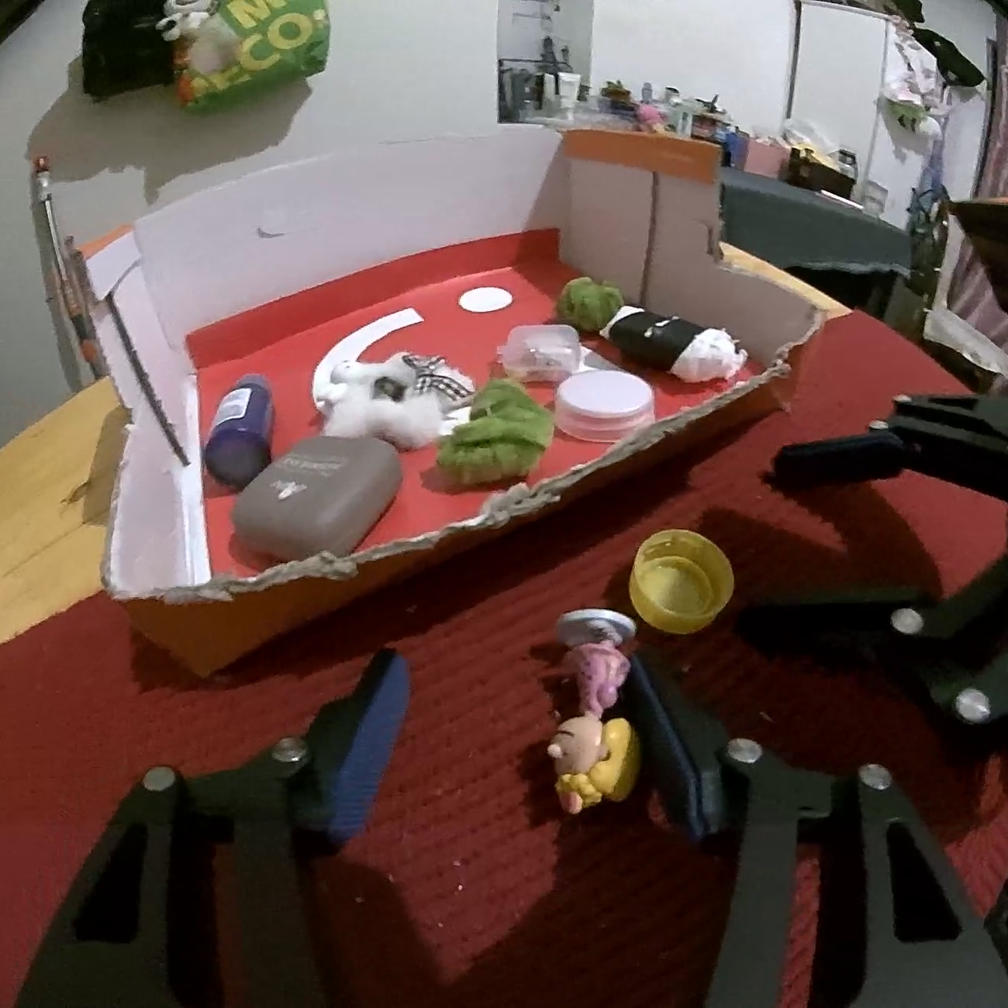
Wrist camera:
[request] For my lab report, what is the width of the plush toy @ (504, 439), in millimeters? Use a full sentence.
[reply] The real-world width of the plush toy @ (504, 439) is close to 25 mm.
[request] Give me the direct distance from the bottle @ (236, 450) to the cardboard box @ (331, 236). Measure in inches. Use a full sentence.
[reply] The vector from the bottle @ (236, 450) to the cardboard box @ (331, 236) has a length of 6.2 in.
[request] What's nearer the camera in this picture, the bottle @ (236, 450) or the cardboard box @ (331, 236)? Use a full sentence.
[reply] From the camera's viewpoint, the closer of the bottle @ (236, 450) and the cardboard box @ (331, 236) is the bottle.
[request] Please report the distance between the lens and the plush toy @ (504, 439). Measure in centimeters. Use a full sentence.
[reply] Relative to the camera, the plush toy @ (504, 439) sits at a depth of 14.3 cm.
